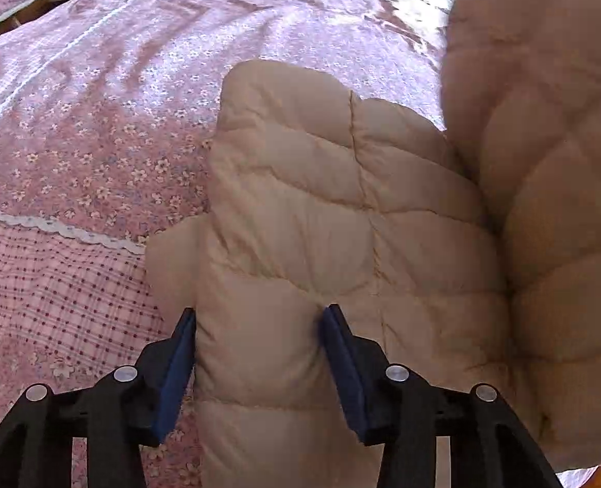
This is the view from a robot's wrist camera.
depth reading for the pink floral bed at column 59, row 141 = 7.8 inches
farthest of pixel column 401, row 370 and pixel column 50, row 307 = pixel column 50, row 307
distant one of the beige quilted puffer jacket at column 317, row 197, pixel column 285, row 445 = the beige quilted puffer jacket at column 317, row 197
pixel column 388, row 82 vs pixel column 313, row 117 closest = pixel column 313, row 117
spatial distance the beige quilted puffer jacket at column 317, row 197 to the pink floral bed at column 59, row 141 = 8.7 inches
